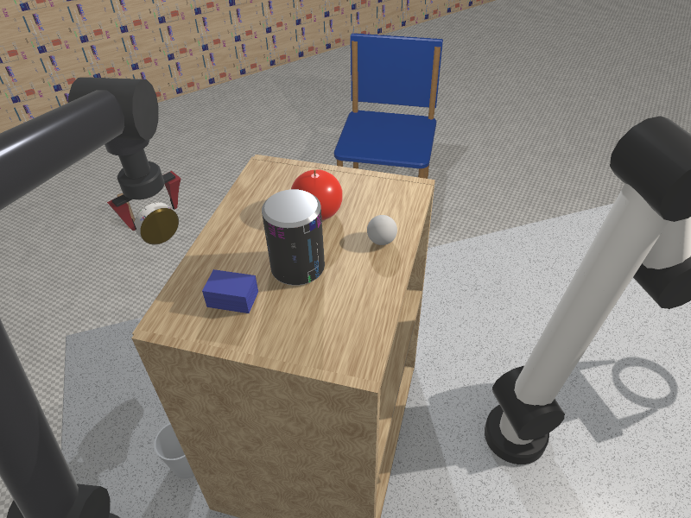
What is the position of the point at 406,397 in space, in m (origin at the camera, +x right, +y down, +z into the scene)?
(0.129, 0.294, 1.212)

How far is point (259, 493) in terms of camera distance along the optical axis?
3.098 feet

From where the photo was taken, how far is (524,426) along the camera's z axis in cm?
101.2

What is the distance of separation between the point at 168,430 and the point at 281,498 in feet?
0.935

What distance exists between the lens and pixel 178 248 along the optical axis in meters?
2.853

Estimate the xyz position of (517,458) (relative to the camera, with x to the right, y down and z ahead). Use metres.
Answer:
(0.331, 0.384, 1.097)

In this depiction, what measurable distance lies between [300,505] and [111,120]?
688mm

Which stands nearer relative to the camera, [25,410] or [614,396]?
[25,410]

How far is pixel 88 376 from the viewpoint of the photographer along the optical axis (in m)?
1.283

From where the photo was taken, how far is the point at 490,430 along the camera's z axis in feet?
3.710

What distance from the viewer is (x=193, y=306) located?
741 millimetres

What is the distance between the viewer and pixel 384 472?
1.095 m

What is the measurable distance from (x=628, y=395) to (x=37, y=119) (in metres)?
1.215

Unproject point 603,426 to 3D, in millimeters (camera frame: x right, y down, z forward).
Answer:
(528, 344, 1169)

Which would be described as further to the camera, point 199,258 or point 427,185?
point 427,185

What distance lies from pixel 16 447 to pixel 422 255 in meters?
0.681

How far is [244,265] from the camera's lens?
79.2cm

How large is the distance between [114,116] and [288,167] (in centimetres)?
28.5

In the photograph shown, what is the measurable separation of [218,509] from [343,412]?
51.4 centimetres

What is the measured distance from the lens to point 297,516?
97.1 cm

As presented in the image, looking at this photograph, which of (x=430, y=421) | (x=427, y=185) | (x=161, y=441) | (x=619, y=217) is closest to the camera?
(x=619, y=217)

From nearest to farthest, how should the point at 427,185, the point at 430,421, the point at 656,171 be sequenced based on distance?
the point at 656,171
the point at 427,185
the point at 430,421

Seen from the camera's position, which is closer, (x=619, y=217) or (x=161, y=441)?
(x=619, y=217)
